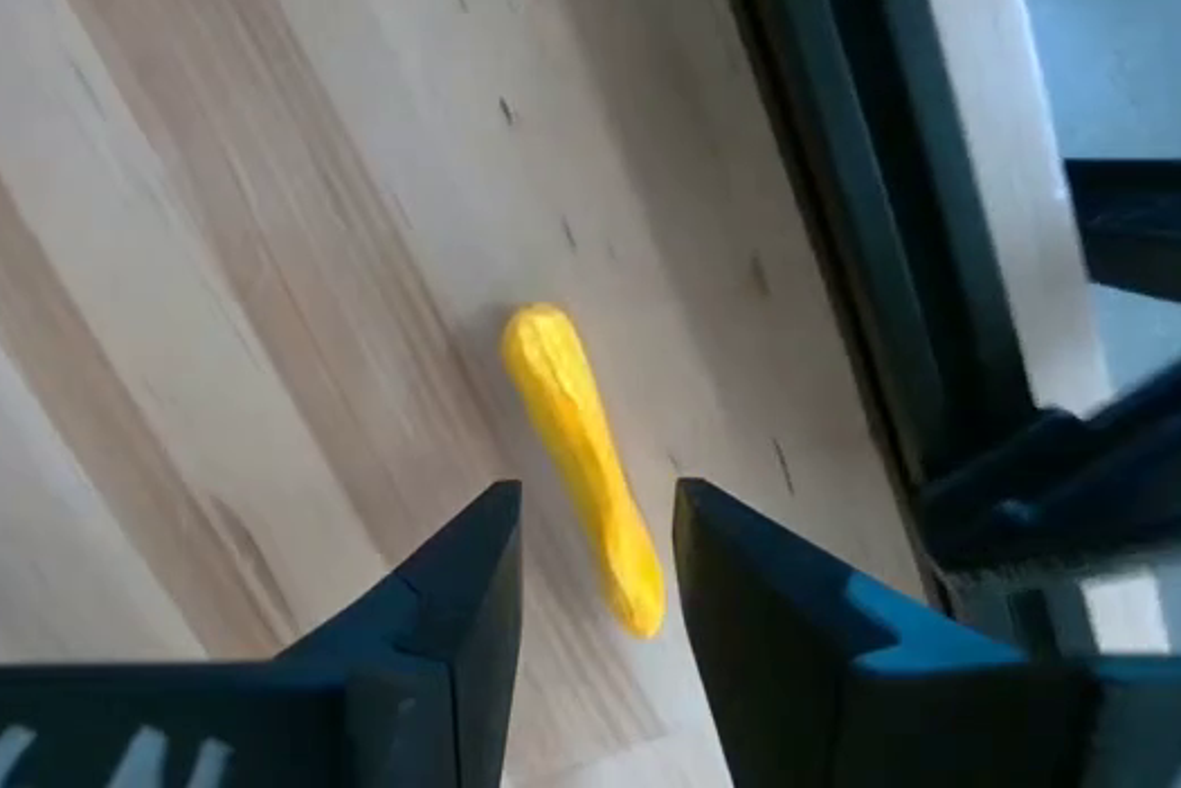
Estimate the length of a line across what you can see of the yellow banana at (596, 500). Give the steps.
True size ≈ 7.0 cm
Opposite edges: (526, 304), (645, 637)
Apparent size = √((645 − 526)² + (637 − 304)²) = 354 px
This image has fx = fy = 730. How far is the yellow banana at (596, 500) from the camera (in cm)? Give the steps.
Depth = focal length × true size / apparent size = 730 × 7.0 / 354 = 14.4 cm
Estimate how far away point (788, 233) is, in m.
0.134
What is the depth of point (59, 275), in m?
0.135
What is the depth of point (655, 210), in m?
0.133
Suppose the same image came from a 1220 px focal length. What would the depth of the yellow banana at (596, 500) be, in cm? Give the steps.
Depth = focal length × true size / apparent size = 1220 × 7.0 / 354 = 24.1 cm
